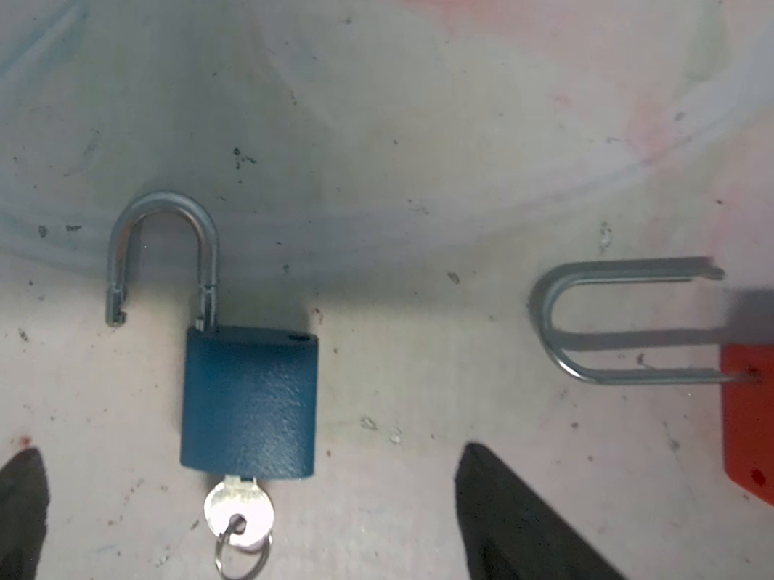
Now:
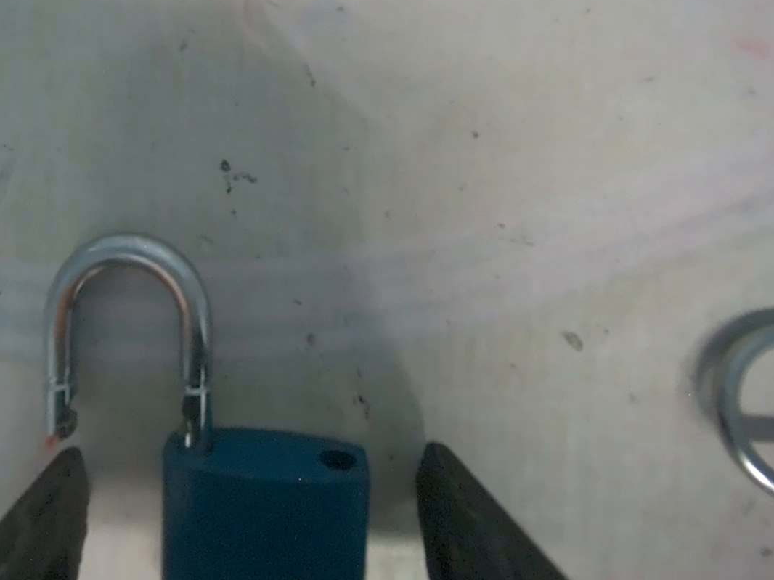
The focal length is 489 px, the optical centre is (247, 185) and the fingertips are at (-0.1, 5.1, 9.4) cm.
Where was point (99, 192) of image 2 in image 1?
[152, 163]
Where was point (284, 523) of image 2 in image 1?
[264, 374]
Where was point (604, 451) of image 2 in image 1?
[472, 352]
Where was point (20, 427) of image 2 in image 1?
[86, 320]
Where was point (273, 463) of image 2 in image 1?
[258, 341]
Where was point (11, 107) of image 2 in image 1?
[99, 104]
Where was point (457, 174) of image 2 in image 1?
[383, 166]
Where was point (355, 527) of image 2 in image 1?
[309, 380]
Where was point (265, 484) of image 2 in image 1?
[253, 349]
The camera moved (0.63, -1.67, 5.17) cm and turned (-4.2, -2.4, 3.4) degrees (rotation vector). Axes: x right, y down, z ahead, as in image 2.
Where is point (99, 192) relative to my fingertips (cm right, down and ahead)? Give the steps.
Same point in image 1: (152, 163)
Lens distortion: small
Without the rotation = (152, 163) rotated by (4.2, 2.4, -3.4) degrees = (170, 132)
Parallax in x = 170 − 99 = 71 px
Pixels from centre = 170 − 247 = -77 px
Depth = (focal length × move right − pixels from centre × move ahead) ÷ parallax = (489 × 0.63 − (-77) × 5.17) ÷ 71 = (308.07 − (-398.09)) ÷ 71 = 706.16 ÷ 71 = 9.9 cm
Right of the camera = (x − centre x) × depth ÷ focal length = (99 − 247) × 9.9 ÷ 489 = -3.0 cm
Down from the camera = (y − centre y) × depth ÷ focal length = (192 − 185) × 9.9 ÷ 489 = 0.1 cm
Offset = (right, down, depth) − fingertips = (-3.0, 0.1, 9.9) − (-0.1, 5.1, 9.4) = (-2.9, -5.0, 0.5) cm
Would closing now pinch that exact spot? no
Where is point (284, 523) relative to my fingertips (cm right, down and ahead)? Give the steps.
Same point in image 1: (264, 374)
Lens distortion: small
Without the rotation = (264, 374) rotated by (4.2, 2.4, -3.4) degrees = (294, 332)
Parallax in y = 332 − 523 = -191 px
Pixels from centre = 332 − 185 = 147 px
Depth = (focal length × move down − pixels from centre × move ahead) ÷ parallax = (489 × (-1.67) − 147 × 5.17) ÷ (-191) = (-816.63 − 759.99) ÷ (-191) = -1576.62 ÷ (-191) = 8.3 cm
Right of the camera ≈ 0.6 cm
Down from the camera ≈ 5.3 cm
Offset = (right, down, depth) − fingertips = (0.6, 5.3, 8.3) − (-0.1, 5.1, 9.4) = (0.7, 0.2, -1.1) cm
Would closing now pinch that exact spot? yes
